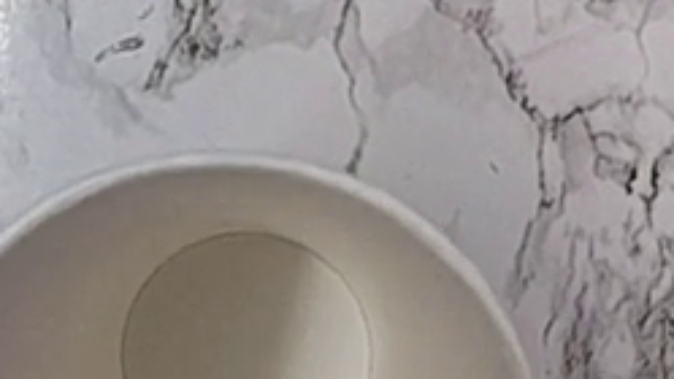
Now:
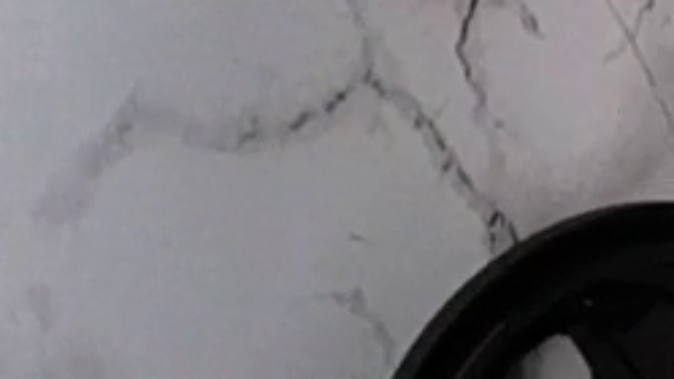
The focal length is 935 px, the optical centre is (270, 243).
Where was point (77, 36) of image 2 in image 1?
out of view
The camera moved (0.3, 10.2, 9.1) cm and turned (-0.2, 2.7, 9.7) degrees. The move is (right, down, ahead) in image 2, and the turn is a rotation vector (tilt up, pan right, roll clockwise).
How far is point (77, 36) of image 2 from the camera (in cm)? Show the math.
Match in image 1: out of view, so can't triangulate
Depth ≈ 14.1 cm
